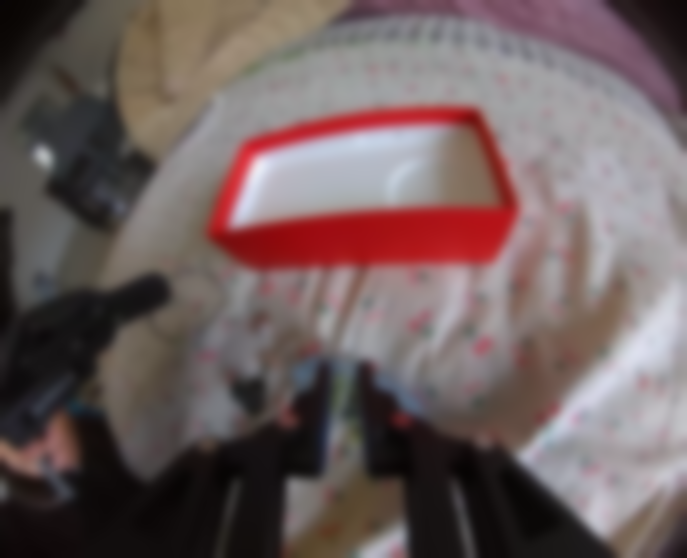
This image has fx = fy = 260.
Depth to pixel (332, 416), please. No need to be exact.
149 mm

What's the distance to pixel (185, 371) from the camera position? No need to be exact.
185 mm

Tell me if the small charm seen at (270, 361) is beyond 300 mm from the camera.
no

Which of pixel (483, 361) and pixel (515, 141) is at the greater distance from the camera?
pixel (515, 141)

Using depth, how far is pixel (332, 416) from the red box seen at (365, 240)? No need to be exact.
105 mm

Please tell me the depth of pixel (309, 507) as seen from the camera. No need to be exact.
130 mm

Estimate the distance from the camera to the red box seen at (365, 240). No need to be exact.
144 mm

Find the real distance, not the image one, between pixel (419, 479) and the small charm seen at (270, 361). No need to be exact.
139 mm

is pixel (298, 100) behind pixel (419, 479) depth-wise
yes

